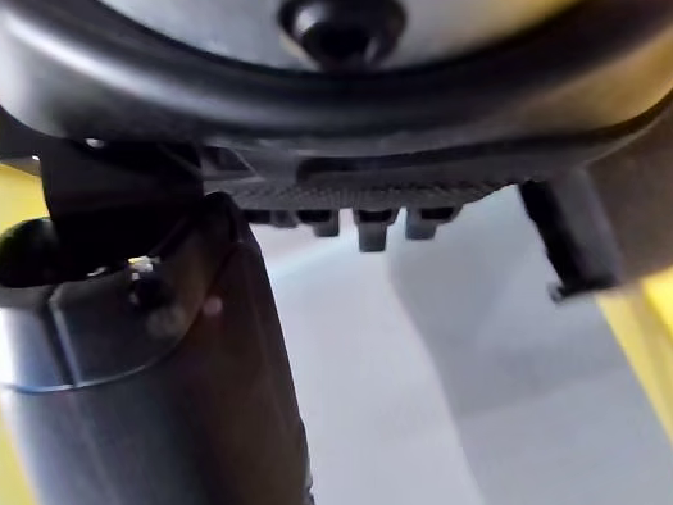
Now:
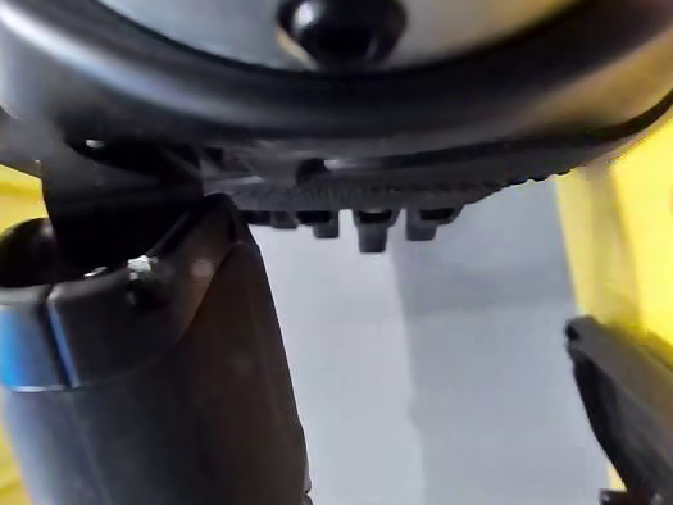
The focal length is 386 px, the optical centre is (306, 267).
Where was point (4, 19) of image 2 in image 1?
on the gripper
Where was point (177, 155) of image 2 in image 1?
on the gripper
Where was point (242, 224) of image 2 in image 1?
on the gripper
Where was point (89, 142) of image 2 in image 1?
on the gripper
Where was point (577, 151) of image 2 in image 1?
on the gripper
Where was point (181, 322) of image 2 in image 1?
on the gripper
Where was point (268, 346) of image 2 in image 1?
on the gripper
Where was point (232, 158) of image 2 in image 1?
on the gripper
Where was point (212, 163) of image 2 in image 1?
on the gripper
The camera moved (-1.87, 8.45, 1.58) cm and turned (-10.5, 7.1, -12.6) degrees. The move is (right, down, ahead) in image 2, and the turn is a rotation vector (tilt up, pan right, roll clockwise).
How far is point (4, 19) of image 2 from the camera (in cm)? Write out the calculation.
Match in image 1: it moves with the camera, so can't triangulate
Depth by eye ≈ 4.5 cm
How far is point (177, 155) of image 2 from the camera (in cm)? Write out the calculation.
Match in image 1: it moves with the camera, so can't triangulate
Depth by eye ≈ 6.3 cm
